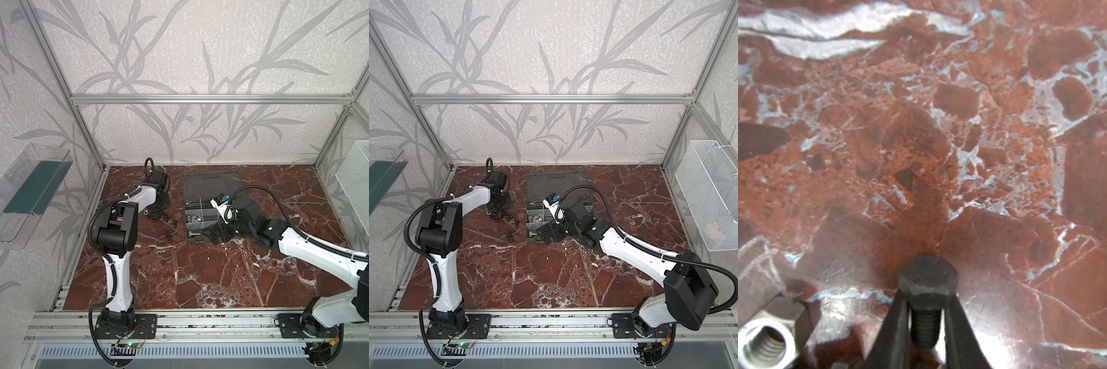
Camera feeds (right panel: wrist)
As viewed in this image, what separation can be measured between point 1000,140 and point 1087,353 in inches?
4.45

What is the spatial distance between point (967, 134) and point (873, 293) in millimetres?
82

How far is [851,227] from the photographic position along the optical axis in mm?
96

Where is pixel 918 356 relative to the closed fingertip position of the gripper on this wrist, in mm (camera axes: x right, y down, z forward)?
(-4, 29, 8)

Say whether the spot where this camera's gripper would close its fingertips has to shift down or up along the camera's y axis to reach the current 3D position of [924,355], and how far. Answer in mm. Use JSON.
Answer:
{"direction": "down", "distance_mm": 28}

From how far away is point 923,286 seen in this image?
0.079 meters

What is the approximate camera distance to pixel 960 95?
92 mm

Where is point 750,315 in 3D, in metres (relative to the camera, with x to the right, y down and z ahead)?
(-0.078, 0.056, 0.097)

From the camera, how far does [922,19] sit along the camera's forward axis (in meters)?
0.089

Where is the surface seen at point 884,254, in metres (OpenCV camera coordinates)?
(-0.017, 0.030, 0.097)

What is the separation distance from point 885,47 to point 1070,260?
128 millimetres

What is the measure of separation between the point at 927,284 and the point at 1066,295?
0.248 ft

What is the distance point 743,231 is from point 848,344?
0.068m

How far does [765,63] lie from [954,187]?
94mm

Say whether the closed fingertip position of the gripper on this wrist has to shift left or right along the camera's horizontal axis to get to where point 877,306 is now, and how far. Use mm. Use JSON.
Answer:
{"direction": "left", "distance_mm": 24}

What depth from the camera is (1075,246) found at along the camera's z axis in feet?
0.327

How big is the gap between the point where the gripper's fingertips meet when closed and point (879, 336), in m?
0.031

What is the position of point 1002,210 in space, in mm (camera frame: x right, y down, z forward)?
(38, 12, 97)

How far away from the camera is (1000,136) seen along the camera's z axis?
9.4 centimetres

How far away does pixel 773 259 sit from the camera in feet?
0.314

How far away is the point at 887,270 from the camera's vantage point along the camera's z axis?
0.098m

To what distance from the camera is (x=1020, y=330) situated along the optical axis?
0.336 feet
